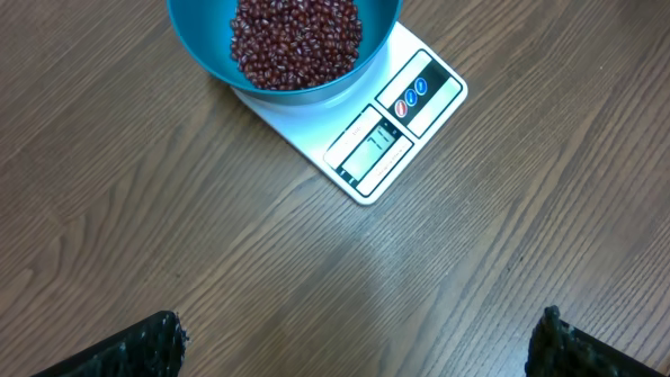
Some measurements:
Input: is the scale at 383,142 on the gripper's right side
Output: yes
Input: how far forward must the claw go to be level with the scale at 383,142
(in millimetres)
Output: 251mm
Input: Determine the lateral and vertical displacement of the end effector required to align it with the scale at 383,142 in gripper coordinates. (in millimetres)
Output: 19mm to the right, 24mm down
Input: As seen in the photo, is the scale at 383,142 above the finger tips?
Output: yes
